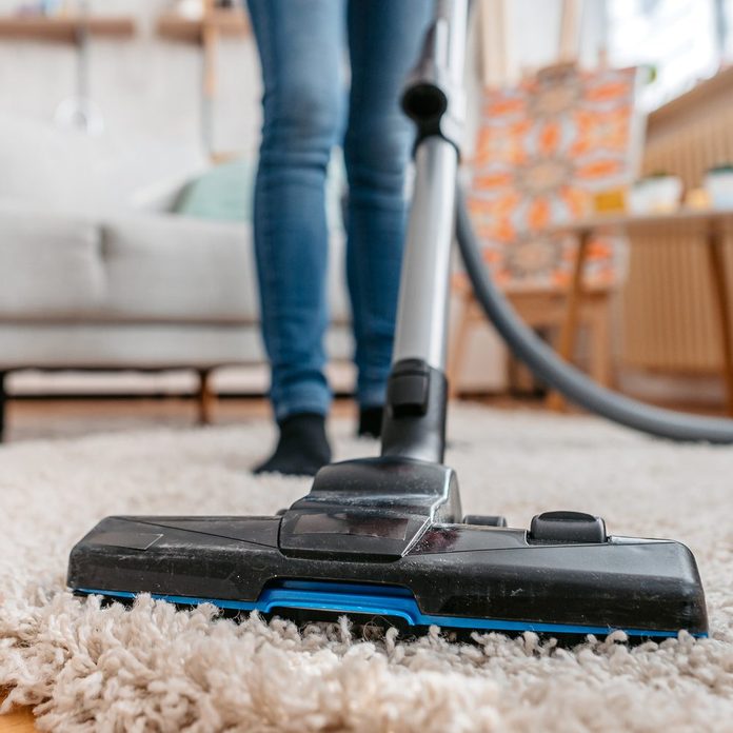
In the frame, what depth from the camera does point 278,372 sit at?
34.8 inches

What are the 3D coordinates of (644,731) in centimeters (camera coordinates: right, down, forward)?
(9, 12, 25)

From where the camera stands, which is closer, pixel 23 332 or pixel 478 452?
pixel 478 452

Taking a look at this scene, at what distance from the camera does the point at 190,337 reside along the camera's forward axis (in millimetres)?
1505

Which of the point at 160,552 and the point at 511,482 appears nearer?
the point at 160,552

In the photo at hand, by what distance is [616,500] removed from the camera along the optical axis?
701 mm

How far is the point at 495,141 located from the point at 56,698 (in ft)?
7.55

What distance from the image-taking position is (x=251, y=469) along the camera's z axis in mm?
890

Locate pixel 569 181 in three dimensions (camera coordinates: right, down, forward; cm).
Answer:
(60, -55, 224)

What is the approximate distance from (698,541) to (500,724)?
0.33 m

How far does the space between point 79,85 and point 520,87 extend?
2.01m

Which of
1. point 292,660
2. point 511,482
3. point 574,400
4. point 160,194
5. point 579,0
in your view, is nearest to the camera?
point 292,660

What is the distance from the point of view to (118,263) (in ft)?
4.70

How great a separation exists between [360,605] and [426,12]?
801mm

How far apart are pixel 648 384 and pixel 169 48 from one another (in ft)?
8.19

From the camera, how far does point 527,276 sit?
2275 mm

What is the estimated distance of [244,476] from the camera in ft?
2.65

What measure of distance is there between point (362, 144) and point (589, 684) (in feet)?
2.75

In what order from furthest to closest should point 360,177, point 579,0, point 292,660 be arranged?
point 579,0 > point 360,177 > point 292,660

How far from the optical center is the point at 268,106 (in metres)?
0.88

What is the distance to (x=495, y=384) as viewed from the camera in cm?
291

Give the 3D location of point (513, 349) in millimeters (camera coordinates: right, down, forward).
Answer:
(258, -31, 1327)

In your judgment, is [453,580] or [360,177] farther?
[360,177]
